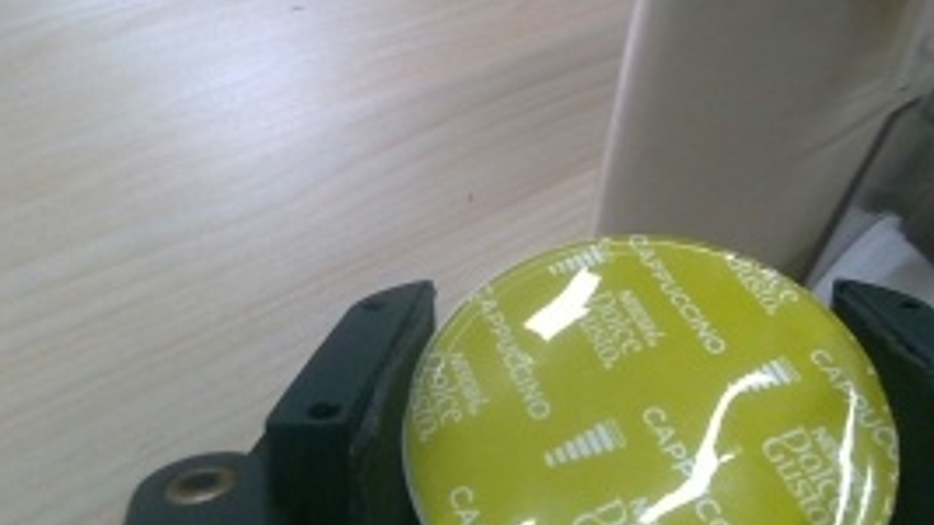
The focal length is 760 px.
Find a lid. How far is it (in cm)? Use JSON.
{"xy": [648, 428], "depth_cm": 7.9}
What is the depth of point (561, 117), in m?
0.318
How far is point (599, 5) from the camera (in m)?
0.382
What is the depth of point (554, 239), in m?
0.271
